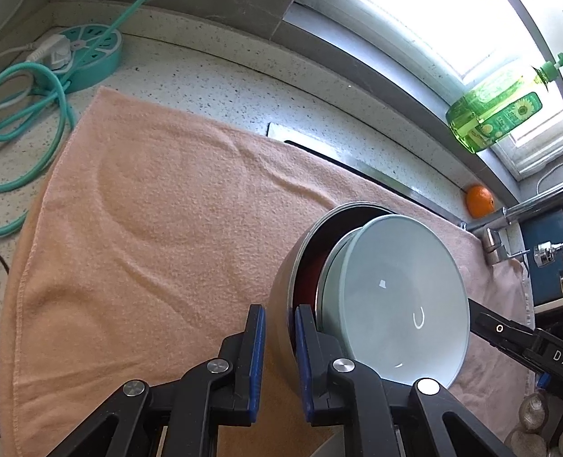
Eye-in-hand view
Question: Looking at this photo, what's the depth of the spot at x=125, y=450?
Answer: approximately 1.5in

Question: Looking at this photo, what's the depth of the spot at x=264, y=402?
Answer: approximately 6.4in

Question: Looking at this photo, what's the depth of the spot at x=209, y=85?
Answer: approximately 11.7in

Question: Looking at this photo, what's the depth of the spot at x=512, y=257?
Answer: approximately 17.8in

